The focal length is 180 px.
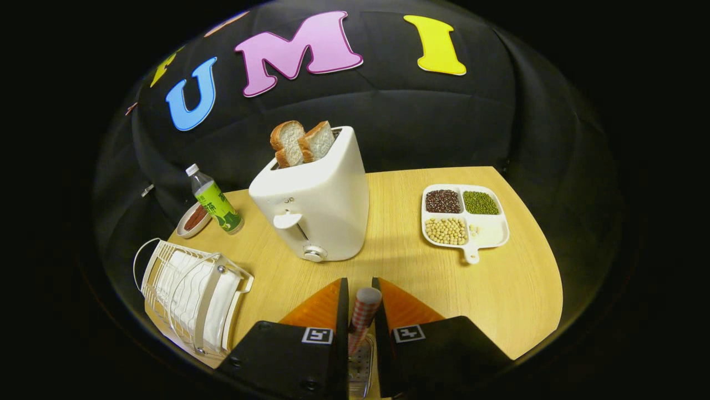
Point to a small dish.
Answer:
[194,220]

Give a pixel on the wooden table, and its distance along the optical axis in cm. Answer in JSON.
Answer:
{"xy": [499, 289], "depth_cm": 17.2}

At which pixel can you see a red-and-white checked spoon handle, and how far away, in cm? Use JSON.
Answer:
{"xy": [363, 314], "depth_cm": 8.8}

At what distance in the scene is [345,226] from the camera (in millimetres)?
232

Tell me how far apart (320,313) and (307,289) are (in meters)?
0.179

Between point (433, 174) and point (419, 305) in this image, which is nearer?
point (419, 305)

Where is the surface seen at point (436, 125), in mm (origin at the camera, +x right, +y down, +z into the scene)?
(236, -287, 466)

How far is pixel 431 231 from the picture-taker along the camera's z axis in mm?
269

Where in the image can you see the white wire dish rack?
(191, 295)

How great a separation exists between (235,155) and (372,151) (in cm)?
48.0

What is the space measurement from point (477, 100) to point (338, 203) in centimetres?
58.5

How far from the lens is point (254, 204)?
0.465 m

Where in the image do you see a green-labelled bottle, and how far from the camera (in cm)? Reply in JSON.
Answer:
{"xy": [216, 203], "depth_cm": 31.4}

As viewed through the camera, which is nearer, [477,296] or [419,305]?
[419,305]

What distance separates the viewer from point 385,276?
0.240m

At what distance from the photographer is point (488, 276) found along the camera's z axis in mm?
194

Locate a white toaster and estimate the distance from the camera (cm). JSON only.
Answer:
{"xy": [313, 205], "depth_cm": 19.2}

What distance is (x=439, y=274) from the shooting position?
0.728ft

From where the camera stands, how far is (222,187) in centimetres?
61.2

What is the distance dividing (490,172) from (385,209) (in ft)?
1.011

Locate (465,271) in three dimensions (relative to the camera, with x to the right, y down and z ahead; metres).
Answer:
(0.151, 0.106, 0.213)

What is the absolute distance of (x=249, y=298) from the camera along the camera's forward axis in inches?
9.22
